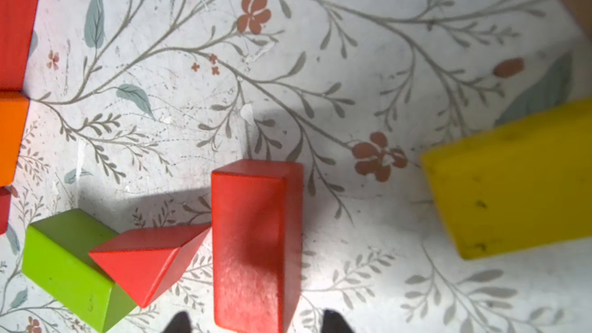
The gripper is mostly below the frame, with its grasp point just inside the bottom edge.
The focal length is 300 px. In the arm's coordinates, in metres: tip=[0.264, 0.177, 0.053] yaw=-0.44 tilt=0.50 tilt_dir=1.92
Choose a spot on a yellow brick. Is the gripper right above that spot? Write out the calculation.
Yellow brick: pixel (561, 164)
Spot straight below the gripper: (278, 302)
Error right in the image ≈ 0.076 m
Error up in the image ≈ 0.051 m
Image right, in the arm's axes = (cos(yaw), sin(yaw)) = (cos(-0.44), sin(-0.44)) = (0.905, -0.426)
Image up, in the arm's axes = (-sin(yaw), cos(yaw)) = (0.426, 0.905)
Move = error right * image right + error up * image up = 0.076 * (0.905, -0.426) + 0.051 * (0.426, 0.905) = (0.091, 0.014) m
Goal = tip + move = (0.264, 0.177) + (0.091, 0.014) = (0.355, 0.191) m
Length of the move = sqrt(0.091^2 + 0.014^2) = 0.092 m
Lined up (within 0.02 m)? 0.092 >= 0.02, so no
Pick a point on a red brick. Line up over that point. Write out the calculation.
Red brick: pixel (254, 248)
Spot straight below the gripper: (278, 302)
Error right in the image ≈ -0.009 m
Error up in the image ≈ 0.018 m
Image right, in the arm's axes = (cos(yaw), sin(yaw)) = (cos(-0.44), sin(-0.44)) = (0.905, -0.426)
Image up, in the arm's axes = (-sin(yaw), cos(yaw)) = (0.426, 0.905)
Move = error right * image right + error up * image up = -0.009 * (0.905, -0.426) + 0.018 * (0.426, 0.905) = (0.000, 0.020) m
Goal = tip + move = (0.264, 0.177) + (0.000, 0.020) = (0.264, 0.197) m
Length of the move = sqrt(0.000^2 + 0.020^2) = 0.02000 m
Lined up to begin with (within 0.02 m)? 0.02000 >= 0.02, so no
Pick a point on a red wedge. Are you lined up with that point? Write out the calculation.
Red wedge: pixel (146, 263)
Spot straight below the gripper: (278, 302)
Error right in the image ≈ -0.061 m
Error up in the image ≈ 0.003 m
Image right, in the arm's axes = (cos(yaw), sin(yaw)) = (cos(-0.44), sin(-0.44)) = (0.905, -0.426)
Image up, in the arm's axes = (-sin(yaw), cos(yaw)) = (0.426, 0.905)
Move = error right * image right + error up * image up = -0.061 * (0.905, -0.426) + 0.003 * (0.426, 0.905) = (-0.054, 0.029) m
Goal = tip + move = (0.264, 0.177) + (-0.054, 0.029) = (0.210, 0.206) m
Length of the move = sqrt((-0.054)^2 + 0.029^2) = 0.061 m
Lined up (within 0.02 m)? 0.061 >= 0.02, so no
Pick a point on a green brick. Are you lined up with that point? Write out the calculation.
Green brick: pixel (67, 266)
Spot straight below the gripper: (278, 302)
Error right in the image ≈ -0.109 m
Error up in the image ≈ -0.007 m, after correcting for the viewing angle (in raw pixels, the point is above the landing spot)
Image right, in the arm's axes = (cos(yaw), sin(yaw)) = (cos(-0.44), sin(-0.44)) = (0.905, -0.426)
Image up, in the arm's axes = (-sin(yaw), cos(yaw)) = (0.426, 0.905)
Move = error right * image right + error up * image up = -0.109 * (0.905, -0.426) + (-0.007) * (0.426, 0.905) = (-0.102, 0.040) m
Goal = tip + move = (0.264, 0.177) + (-0.102, 0.040) = (0.162, 0.217) m
Length of the move = sqrt((-0.102)^2 + 0.040^2) = 0.110 m
Lined up (within 0.02 m)? 0.110 >= 0.02, so no
